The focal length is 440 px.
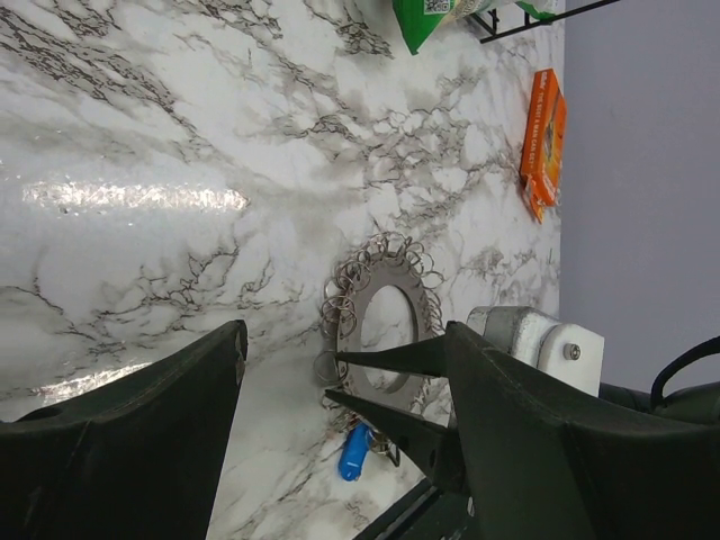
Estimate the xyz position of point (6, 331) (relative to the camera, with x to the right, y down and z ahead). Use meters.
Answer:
(-0.132, 0.021, 0.161)

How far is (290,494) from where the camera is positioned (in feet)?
0.924

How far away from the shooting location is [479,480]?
0.360ft

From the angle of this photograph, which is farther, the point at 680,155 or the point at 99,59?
the point at 680,155

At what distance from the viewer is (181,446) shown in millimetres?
98

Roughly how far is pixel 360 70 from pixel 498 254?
1.038ft

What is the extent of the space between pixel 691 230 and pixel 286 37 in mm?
748

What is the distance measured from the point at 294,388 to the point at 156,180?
0.488ft

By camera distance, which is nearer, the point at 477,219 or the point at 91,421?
the point at 91,421

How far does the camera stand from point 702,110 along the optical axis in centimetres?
70.3

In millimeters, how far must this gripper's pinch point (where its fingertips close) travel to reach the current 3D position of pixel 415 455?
100

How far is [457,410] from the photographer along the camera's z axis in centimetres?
13.4

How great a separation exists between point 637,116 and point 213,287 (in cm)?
81.6

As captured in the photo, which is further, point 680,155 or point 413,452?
point 680,155

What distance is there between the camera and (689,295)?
0.726m

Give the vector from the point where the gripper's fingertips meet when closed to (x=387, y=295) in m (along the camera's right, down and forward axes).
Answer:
(0.026, -0.002, 0.211)

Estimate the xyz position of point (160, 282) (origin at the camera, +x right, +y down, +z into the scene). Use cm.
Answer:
(-9.6, 0.4, 20.7)

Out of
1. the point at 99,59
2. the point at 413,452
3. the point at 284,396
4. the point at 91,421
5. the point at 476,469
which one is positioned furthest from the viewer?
the point at 284,396

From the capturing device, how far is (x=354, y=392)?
318 millimetres

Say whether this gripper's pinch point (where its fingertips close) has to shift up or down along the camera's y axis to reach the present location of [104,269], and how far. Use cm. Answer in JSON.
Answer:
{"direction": "up", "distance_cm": 2.1}

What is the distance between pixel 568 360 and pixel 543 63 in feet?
2.248

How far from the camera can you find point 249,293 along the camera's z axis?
0.250m

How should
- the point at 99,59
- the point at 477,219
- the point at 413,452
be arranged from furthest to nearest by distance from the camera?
the point at 477,219
the point at 413,452
the point at 99,59

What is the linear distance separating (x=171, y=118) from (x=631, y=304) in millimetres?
815

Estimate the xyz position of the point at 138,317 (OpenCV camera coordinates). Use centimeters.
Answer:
(-10.2, 1.9, 20.0)

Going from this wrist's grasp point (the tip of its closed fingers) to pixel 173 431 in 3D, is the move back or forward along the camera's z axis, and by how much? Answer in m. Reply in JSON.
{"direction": "back", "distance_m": 0.055}

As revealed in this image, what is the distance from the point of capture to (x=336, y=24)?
0.298 m
